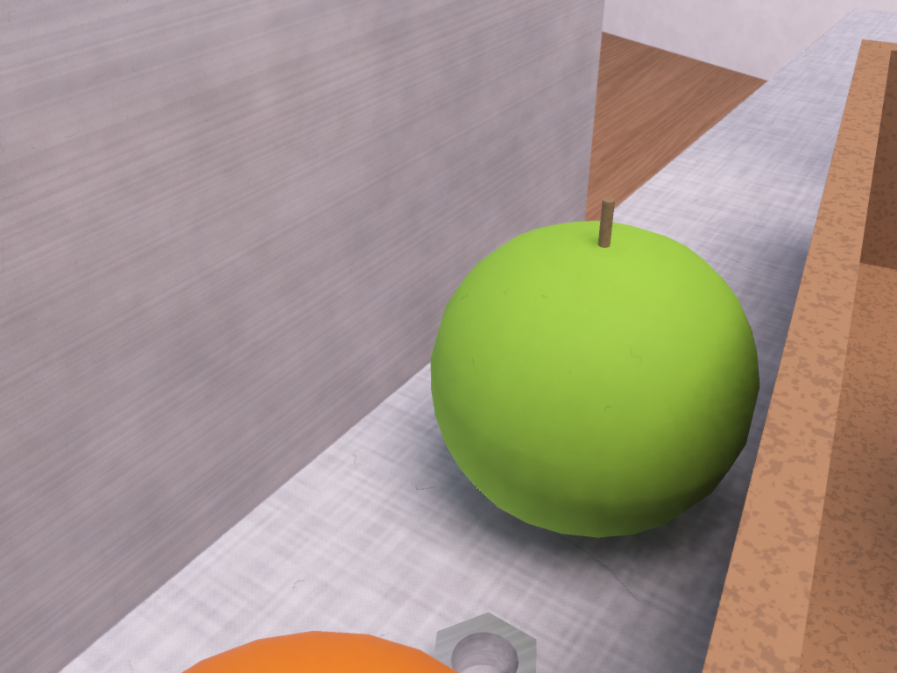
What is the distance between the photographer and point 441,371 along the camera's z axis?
18.8cm

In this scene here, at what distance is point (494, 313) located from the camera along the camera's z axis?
0.579 feet

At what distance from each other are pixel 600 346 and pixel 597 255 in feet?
0.072

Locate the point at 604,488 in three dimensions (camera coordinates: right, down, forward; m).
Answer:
(0.030, 0.029, 0.171)

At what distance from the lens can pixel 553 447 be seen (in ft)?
0.553

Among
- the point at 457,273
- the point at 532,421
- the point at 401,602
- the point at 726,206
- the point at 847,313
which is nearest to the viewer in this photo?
the point at 847,313

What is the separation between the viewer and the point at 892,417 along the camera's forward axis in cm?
23.5

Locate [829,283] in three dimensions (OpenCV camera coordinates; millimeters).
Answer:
(66, -9, 152)

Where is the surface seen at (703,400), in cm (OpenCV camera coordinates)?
(4.9, 1.2, 16.8)

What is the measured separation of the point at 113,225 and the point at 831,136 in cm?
33.1

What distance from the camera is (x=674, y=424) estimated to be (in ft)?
0.546

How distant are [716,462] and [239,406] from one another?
36.7cm

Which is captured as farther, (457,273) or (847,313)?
(457,273)

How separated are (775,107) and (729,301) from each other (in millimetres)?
305

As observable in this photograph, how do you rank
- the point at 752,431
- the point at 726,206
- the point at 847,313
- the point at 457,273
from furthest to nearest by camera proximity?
the point at 457,273
the point at 726,206
the point at 752,431
the point at 847,313

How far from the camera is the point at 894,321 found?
0.275 meters

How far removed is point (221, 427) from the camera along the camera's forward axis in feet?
1.616

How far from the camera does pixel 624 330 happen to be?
0.166 m

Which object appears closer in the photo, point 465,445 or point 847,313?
point 847,313

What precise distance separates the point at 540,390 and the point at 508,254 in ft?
0.114

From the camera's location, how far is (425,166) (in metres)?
0.580

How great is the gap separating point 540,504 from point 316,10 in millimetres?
351
